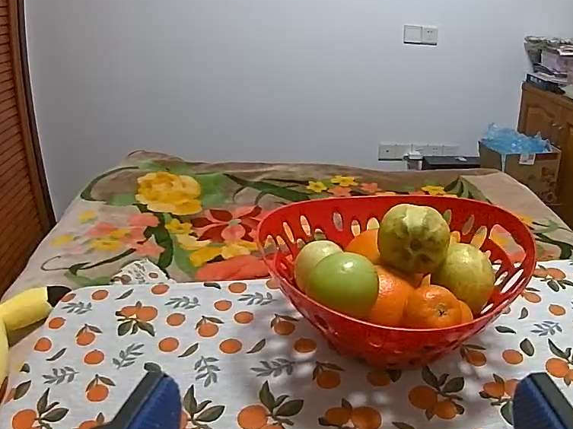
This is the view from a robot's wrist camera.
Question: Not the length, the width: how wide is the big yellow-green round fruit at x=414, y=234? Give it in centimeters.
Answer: It measures about 5.9 centimeters.

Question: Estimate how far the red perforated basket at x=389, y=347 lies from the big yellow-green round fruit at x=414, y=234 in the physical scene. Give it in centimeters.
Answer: Looks like 9.3 centimeters.

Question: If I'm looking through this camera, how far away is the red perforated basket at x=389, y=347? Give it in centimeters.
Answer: Maybe 34.2 centimeters.

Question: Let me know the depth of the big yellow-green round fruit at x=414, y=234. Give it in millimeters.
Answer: 373 millimeters from the camera.

